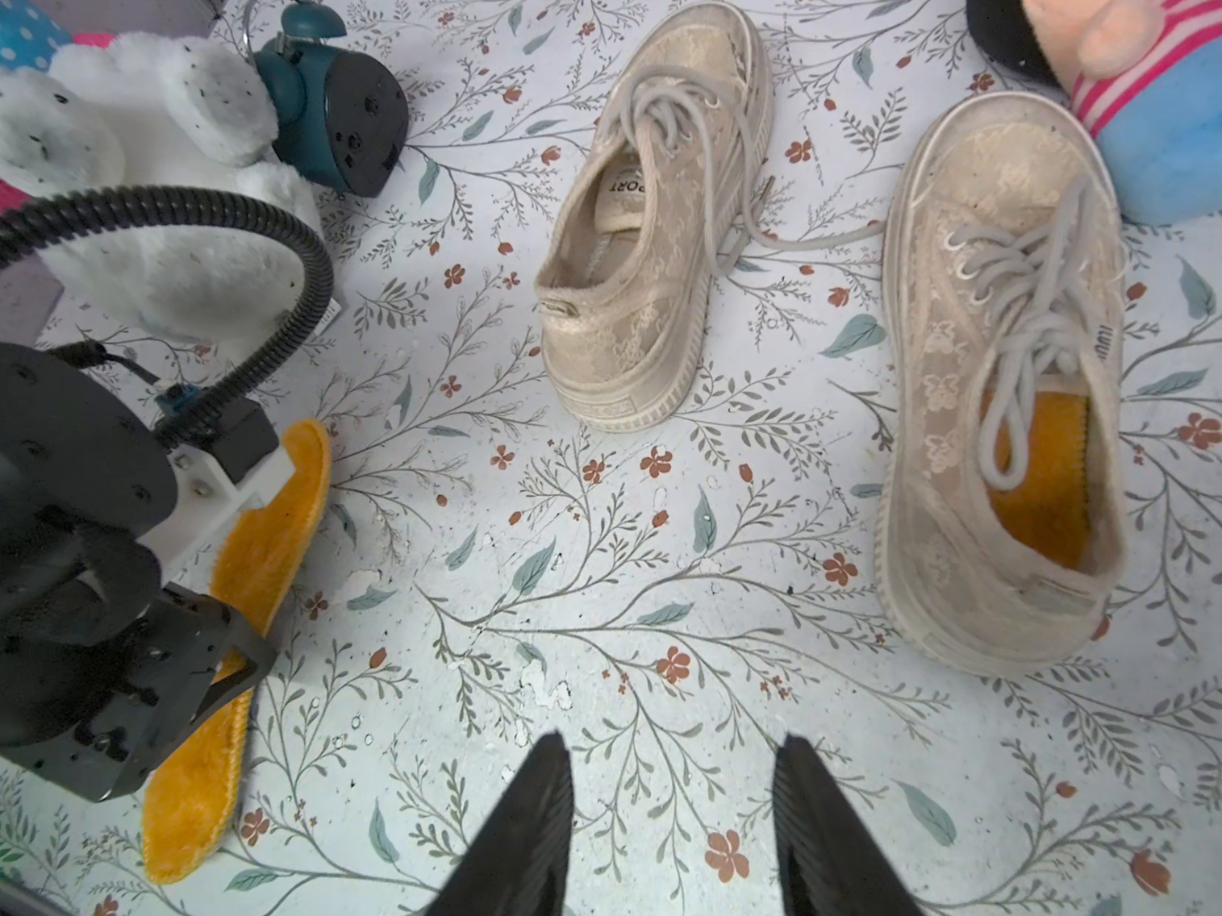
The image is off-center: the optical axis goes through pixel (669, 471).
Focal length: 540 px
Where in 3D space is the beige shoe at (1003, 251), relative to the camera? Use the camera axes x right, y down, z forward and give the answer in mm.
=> (132, -78, 216)
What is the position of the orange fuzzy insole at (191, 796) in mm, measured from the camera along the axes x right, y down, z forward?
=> (-246, 160, 277)
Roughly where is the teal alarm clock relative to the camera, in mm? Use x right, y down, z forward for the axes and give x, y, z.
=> (-219, -220, 359)
